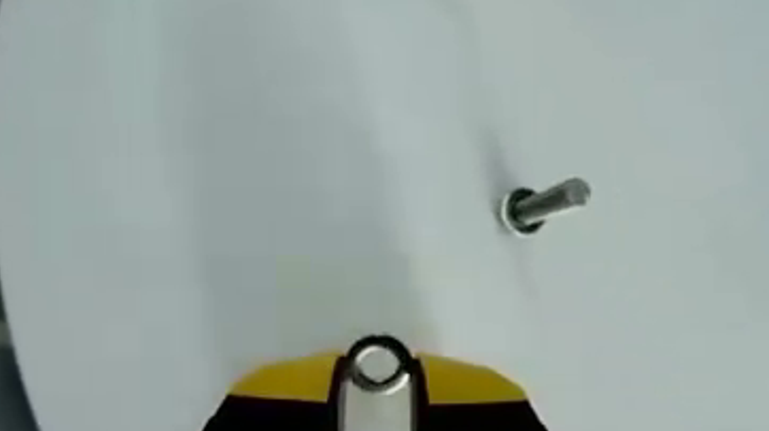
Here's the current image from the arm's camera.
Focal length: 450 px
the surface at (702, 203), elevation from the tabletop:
0 millimeters
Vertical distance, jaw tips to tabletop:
48 millimeters
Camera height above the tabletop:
184 millimeters
